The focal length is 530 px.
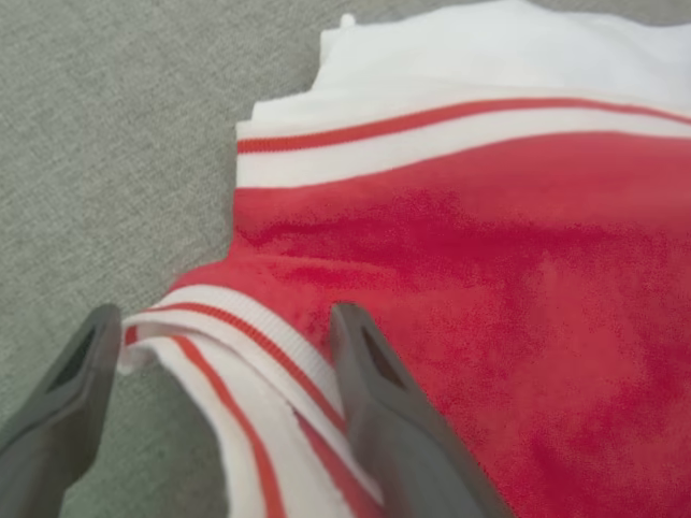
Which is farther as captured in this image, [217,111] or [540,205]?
[217,111]

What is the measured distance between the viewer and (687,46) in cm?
18.9

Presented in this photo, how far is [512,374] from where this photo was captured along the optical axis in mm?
124

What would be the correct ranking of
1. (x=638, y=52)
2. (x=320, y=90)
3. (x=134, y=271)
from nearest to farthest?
1. (x=134, y=271)
2. (x=320, y=90)
3. (x=638, y=52)

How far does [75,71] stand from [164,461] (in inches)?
4.76

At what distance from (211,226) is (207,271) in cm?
1.8

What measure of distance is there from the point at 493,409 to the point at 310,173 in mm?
69

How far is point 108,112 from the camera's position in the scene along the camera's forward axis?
14.6cm

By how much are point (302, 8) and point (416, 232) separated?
0.332ft

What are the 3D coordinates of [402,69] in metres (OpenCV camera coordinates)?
(0.015, -0.052, 0.154)

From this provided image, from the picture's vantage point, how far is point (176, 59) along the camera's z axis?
0.530 ft

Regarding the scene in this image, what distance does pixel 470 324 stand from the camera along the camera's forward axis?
12.8cm

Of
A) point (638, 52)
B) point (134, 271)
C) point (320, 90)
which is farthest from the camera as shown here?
point (638, 52)

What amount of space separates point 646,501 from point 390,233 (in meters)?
0.077

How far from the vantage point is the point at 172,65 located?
16.0 cm

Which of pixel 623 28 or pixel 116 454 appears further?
pixel 623 28

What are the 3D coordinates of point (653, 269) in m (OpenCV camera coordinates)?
(0.066, 0.003, 0.130)

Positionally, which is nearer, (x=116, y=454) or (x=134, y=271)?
(x=116, y=454)

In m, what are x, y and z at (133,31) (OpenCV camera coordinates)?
(-0.068, -0.075, 0.164)

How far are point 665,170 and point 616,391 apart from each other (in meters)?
0.052

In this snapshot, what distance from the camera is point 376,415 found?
80mm

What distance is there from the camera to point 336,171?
5.23 inches

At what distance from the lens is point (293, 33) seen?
178mm
